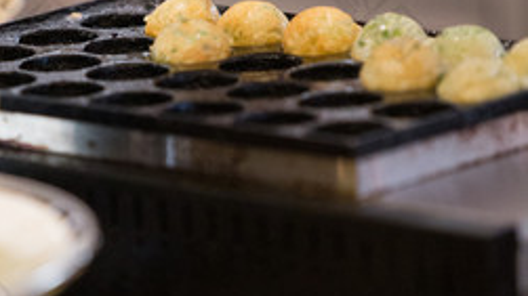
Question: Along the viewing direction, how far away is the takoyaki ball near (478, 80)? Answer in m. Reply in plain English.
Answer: Seen from the camera, the takoyaki ball near (478, 80) lies at a depth of 1.329 metres.

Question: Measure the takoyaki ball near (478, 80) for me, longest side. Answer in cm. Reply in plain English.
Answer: The longest measurement of the takoyaki ball near (478, 80) is around 3.9 centimetres.

